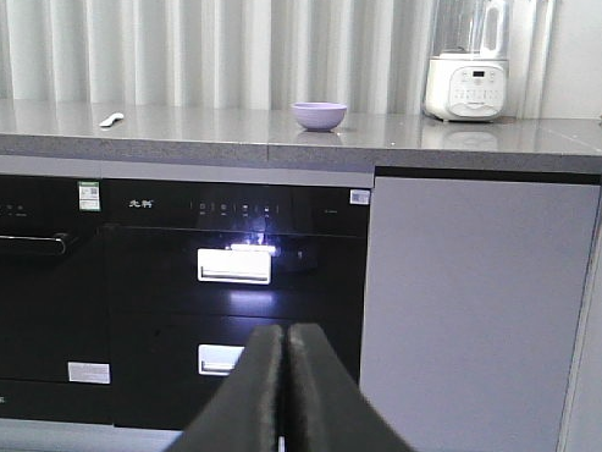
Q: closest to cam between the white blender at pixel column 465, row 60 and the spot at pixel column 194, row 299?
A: spot at pixel column 194, row 299
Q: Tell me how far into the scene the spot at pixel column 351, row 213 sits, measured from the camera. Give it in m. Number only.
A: 1.290
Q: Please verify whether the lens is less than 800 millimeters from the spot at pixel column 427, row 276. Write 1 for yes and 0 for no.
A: 0
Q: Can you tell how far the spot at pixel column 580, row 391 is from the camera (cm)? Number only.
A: 134.8
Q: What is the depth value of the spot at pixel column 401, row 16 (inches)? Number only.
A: 69.7
